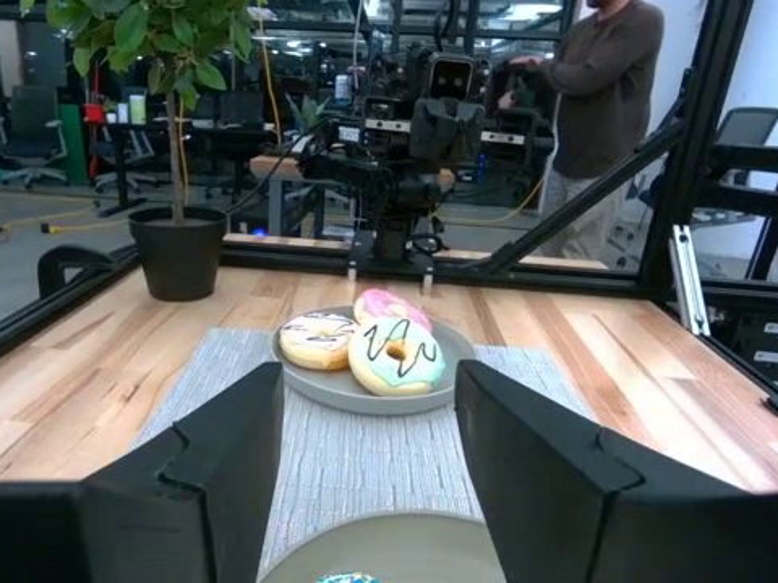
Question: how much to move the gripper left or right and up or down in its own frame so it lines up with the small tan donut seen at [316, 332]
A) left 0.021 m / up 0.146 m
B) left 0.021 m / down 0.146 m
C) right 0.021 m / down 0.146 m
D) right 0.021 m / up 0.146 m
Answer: B

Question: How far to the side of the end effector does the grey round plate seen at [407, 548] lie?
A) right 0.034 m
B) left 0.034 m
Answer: A

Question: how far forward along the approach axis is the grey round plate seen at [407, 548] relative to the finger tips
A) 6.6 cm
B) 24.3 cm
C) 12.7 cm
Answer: C

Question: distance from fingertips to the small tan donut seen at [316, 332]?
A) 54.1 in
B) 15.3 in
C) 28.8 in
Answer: B

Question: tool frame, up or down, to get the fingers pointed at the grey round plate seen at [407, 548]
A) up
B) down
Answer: B

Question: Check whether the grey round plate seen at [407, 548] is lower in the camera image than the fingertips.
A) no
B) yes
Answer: B

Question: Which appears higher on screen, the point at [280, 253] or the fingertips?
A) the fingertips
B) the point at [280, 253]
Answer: B

